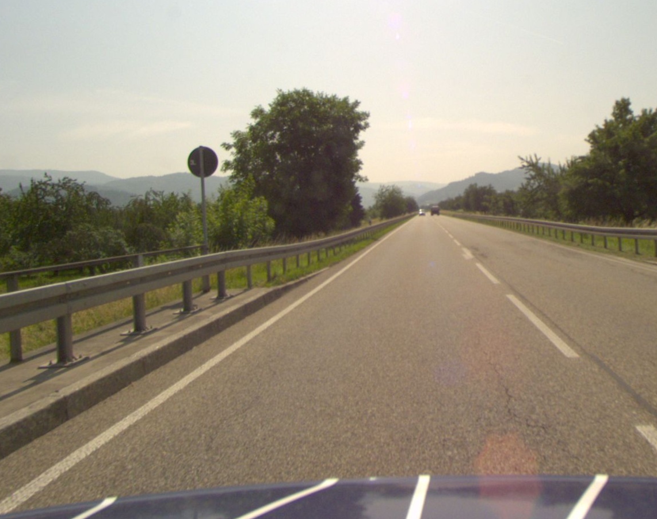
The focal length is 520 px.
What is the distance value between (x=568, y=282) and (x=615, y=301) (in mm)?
2566

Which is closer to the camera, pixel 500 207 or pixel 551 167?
pixel 551 167

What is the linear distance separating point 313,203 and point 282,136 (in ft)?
18.0

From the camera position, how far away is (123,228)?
178ft

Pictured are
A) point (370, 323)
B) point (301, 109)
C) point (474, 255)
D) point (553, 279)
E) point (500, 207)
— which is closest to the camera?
point (370, 323)

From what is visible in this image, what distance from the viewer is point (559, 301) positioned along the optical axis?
9223 mm

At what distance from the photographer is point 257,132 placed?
1228 inches

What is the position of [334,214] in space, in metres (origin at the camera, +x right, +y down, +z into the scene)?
(0.64, -2.80, 32.64)

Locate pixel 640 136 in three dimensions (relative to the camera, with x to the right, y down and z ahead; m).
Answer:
(16.25, -6.31, 24.39)

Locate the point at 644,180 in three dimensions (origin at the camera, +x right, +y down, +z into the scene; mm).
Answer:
(16103, -3932, 23994)

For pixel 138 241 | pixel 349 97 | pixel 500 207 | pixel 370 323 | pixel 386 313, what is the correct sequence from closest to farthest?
pixel 370 323, pixel 386 313, pixel 349 97, pixel 138 241, pixel 500 207

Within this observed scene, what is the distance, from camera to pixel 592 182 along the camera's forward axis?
87.0 ft

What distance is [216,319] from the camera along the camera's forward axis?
8.47m

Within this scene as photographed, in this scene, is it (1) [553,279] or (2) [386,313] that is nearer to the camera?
(2) [386,313]

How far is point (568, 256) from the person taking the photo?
1748 centimetres

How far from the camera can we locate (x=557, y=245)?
2156cm

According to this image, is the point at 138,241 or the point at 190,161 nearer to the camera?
the point at 190,161

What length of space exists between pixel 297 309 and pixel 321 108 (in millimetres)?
25042

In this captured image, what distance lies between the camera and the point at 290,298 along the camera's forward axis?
11.3 metres

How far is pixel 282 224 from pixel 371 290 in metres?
19.9

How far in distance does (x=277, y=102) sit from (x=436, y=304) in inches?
1037

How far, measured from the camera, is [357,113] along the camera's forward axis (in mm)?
33312

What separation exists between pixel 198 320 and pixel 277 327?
1.14 metres
